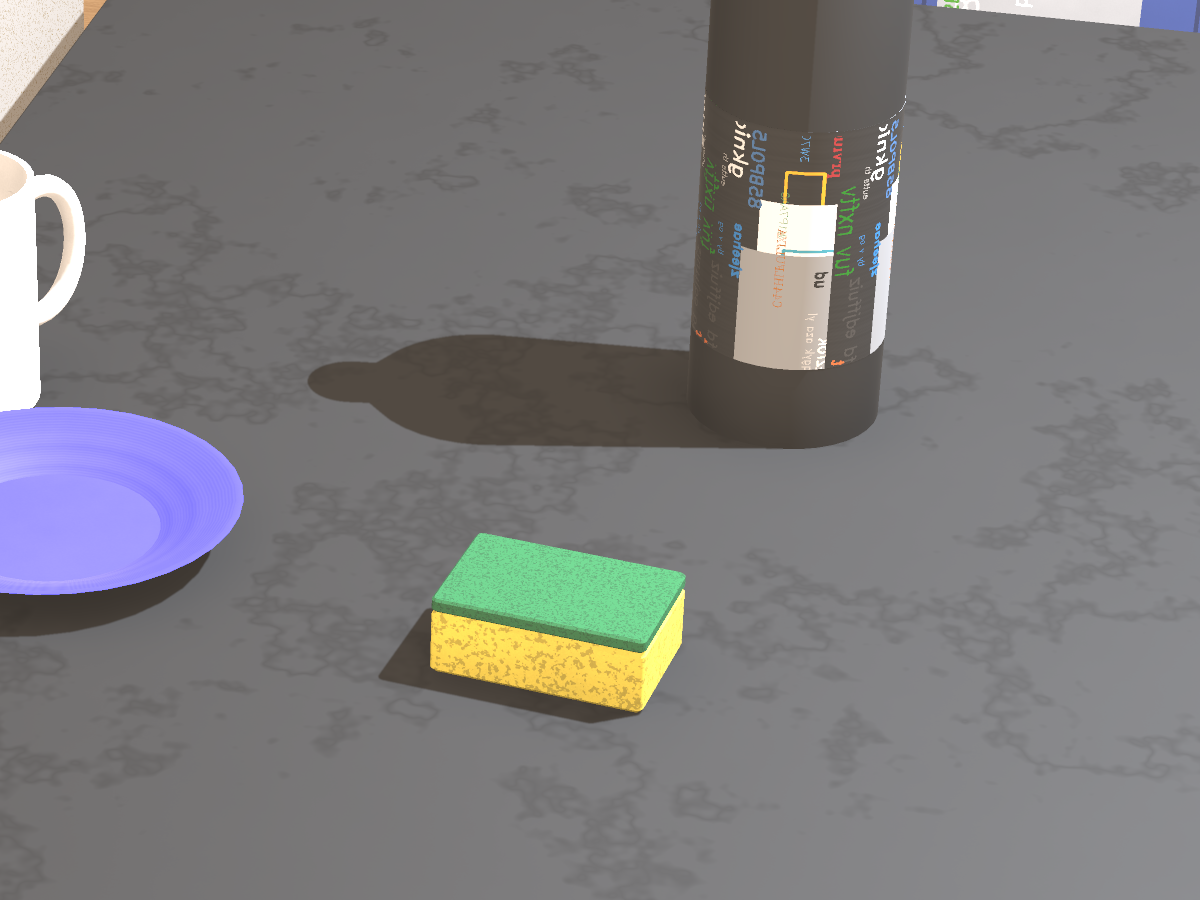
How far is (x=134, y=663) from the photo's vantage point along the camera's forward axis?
154.8 centimetres

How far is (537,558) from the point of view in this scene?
61.68 inches

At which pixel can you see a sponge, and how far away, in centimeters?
[557,622], 152.3 centimeters

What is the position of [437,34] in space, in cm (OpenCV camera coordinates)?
(-9.0, -23.0, 213.2)

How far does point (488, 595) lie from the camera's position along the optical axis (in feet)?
5.050

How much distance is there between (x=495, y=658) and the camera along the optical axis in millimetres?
1539

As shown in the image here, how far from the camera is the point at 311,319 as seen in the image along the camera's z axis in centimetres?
182.1

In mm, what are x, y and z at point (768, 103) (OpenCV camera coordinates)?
(72, -148, 1653)

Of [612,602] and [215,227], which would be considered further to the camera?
[215,227]

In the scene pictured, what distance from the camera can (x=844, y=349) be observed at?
1.713m

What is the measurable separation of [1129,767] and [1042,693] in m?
0.060

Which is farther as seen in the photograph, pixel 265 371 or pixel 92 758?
pixel 265 371

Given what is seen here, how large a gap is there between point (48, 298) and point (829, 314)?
0.358 metres

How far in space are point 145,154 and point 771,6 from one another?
0.461m

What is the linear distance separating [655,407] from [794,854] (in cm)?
35.6

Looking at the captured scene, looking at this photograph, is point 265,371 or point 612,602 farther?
point 265,371

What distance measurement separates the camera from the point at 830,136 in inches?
65.23

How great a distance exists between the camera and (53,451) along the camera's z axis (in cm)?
167.9
